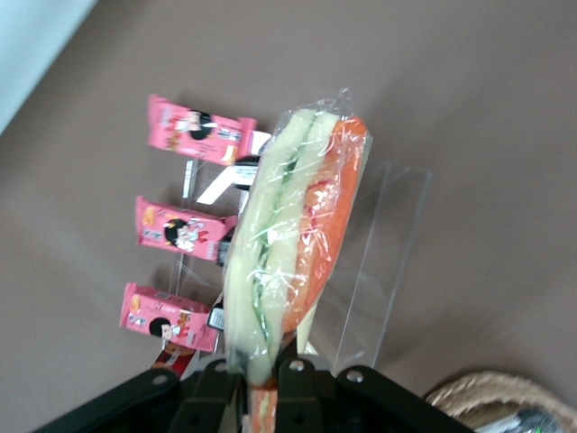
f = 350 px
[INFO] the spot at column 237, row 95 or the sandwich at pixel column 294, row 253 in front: the sandwich at pixel column 294, row 253
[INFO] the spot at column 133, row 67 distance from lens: 42.4 centimetres
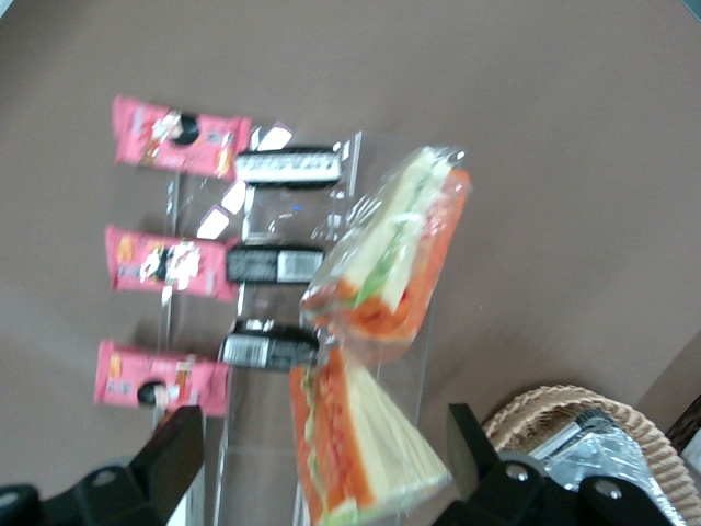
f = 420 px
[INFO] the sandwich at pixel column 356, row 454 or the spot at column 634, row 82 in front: the sandwich at pixel column 356, row 454
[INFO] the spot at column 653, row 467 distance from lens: 47.6 centimetres
